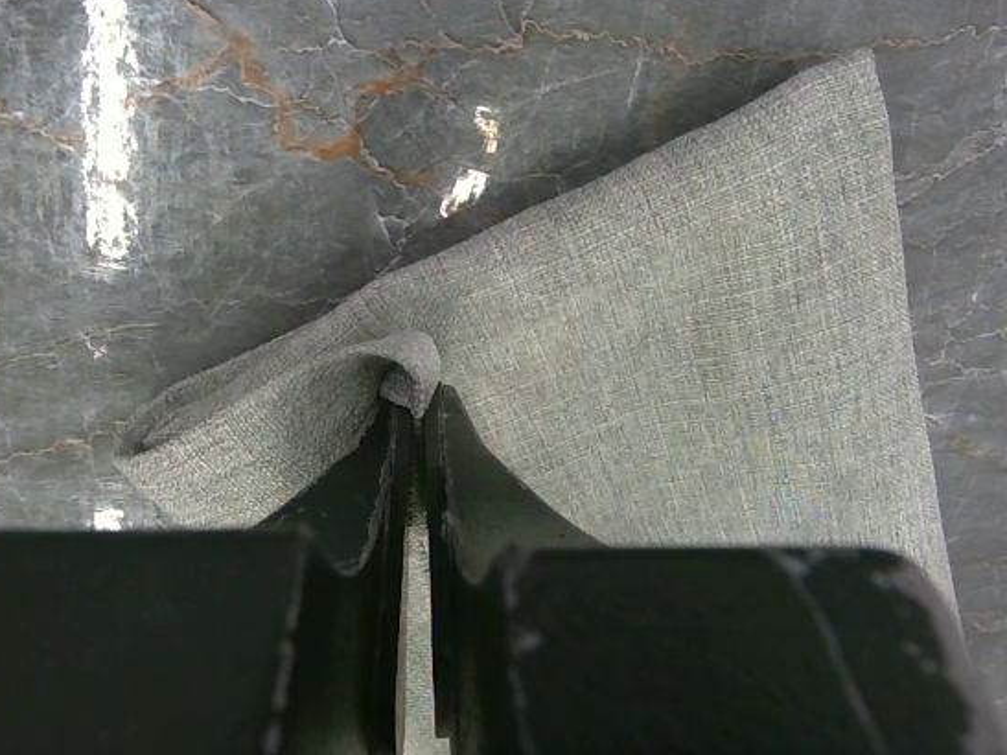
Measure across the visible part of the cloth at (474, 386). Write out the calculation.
Physical size ≈ 18.1 cm
Opposite edges: (126, 435), (908, 327)
Size in pixels = √((908 − 126)² + (435 − 327)²) = 789 px
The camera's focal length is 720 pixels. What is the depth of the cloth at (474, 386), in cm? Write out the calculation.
Distance from the camera = focal length × physical size / size in pixels = 720 × 18.1 / 789 = 16.5 cm
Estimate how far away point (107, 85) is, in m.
0.131
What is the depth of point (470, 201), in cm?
15.0
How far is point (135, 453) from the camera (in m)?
0.149
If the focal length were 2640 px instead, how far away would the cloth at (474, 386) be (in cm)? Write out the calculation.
Distance from the camera = focal length × physical size / size in pixels = 2640 × 18.1 / 789 = 60.6 cm
